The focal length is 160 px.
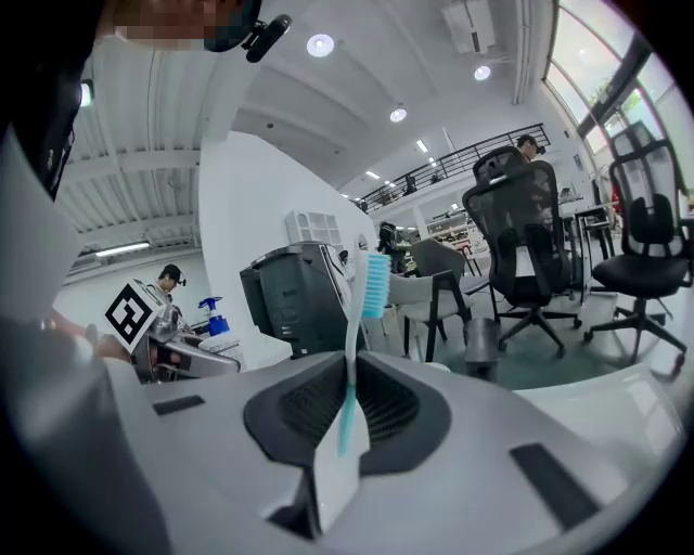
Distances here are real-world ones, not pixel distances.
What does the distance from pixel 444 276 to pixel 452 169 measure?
5.850 meters

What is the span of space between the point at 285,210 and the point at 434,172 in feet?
16.862

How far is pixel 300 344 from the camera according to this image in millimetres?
1131

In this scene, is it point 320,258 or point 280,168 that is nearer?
point 320,258

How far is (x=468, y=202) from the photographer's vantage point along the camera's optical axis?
763 millimetres

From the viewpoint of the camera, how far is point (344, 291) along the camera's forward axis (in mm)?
1451

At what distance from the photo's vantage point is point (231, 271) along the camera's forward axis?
1.187 metres

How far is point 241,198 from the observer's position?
2.007 meters

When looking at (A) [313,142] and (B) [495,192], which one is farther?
(A) [313,142]

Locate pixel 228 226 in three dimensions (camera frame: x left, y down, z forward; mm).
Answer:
(1096, -430, 1225)

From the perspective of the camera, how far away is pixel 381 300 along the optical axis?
0.092m

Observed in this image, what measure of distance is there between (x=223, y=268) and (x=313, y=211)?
2338 millimetres

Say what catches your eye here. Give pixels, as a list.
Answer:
- thin teal toothbrush (350, 401)

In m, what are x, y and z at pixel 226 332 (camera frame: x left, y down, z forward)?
(0.176, 0.082, 0.190)

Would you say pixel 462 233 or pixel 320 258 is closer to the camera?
pixel 320 258

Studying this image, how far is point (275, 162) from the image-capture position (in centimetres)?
267.1

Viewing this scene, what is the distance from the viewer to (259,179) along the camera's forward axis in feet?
7.607

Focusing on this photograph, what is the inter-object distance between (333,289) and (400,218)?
5.426 meters
